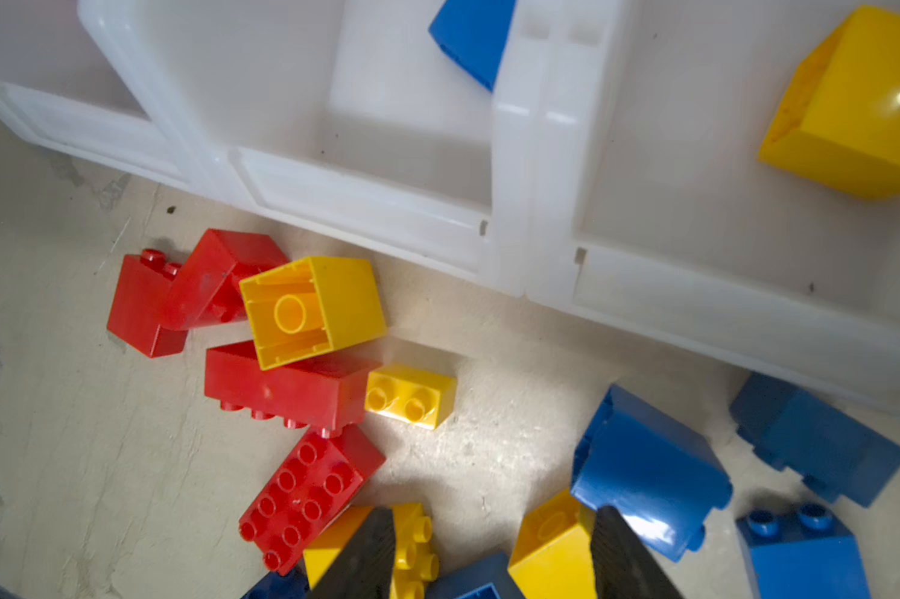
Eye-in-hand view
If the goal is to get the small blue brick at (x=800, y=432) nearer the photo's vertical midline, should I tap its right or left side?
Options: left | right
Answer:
right
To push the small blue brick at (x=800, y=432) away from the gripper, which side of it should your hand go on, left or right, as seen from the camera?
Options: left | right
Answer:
left
